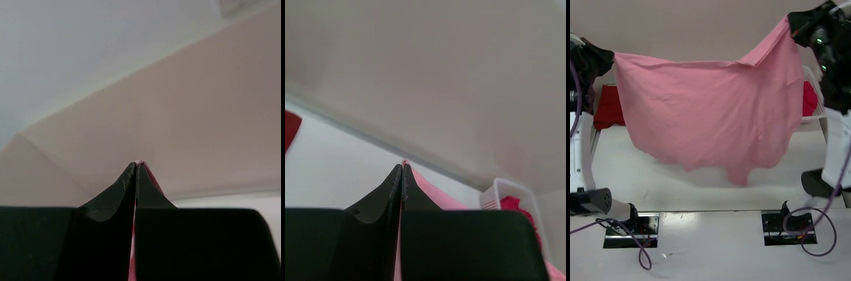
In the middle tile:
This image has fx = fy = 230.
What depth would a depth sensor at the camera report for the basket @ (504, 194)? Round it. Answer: 0.94 m
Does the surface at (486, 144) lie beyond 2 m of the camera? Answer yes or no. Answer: no
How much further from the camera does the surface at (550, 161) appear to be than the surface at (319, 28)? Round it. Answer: 0.34 m
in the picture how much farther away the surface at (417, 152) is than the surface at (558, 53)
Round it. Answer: 0.32 m
